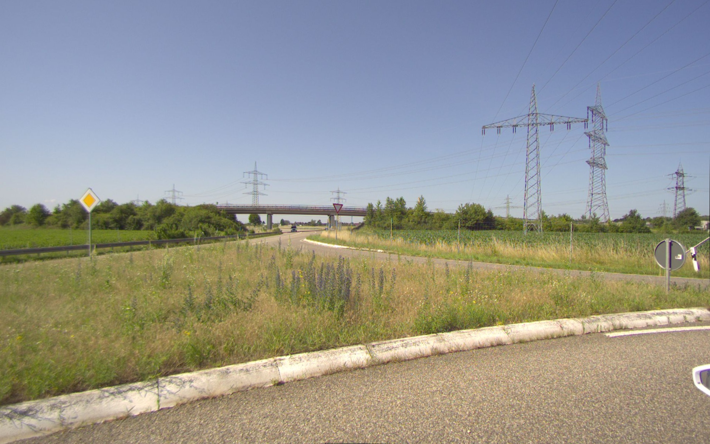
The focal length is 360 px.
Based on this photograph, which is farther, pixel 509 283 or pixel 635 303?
pixel 509 283

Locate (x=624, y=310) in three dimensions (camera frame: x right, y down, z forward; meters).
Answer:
(4.33, 1.34, 5.90)

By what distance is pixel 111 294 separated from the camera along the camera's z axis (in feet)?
21.0

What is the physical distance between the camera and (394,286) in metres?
6.42

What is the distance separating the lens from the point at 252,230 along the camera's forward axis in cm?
7035

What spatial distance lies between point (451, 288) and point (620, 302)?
2.73m

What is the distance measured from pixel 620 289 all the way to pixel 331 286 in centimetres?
544

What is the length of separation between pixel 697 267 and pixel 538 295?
11449mm

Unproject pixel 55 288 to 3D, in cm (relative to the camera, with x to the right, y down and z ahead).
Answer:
(-547, 111, 660)

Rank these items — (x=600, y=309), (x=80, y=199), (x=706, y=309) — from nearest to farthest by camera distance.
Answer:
(x=600, y=309)
(x=706, y=309)
(x=80, y=199)

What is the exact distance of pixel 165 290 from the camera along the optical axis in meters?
6.85

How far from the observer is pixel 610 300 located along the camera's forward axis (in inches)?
246

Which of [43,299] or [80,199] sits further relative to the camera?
[80,199]

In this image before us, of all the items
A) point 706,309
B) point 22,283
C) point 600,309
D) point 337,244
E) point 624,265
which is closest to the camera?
point 600,309

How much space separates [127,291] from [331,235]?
2461cm

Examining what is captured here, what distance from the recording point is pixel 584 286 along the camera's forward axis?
6.89 metres

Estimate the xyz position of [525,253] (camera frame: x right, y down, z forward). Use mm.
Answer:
(7908, 1312, 17153)

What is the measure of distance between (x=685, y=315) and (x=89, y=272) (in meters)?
11.5

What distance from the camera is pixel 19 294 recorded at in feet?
20.6

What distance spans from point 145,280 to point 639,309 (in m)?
8.76

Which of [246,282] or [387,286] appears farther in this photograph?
[246,282]

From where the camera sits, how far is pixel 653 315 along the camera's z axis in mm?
5914

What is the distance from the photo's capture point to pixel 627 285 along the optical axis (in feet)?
24.2
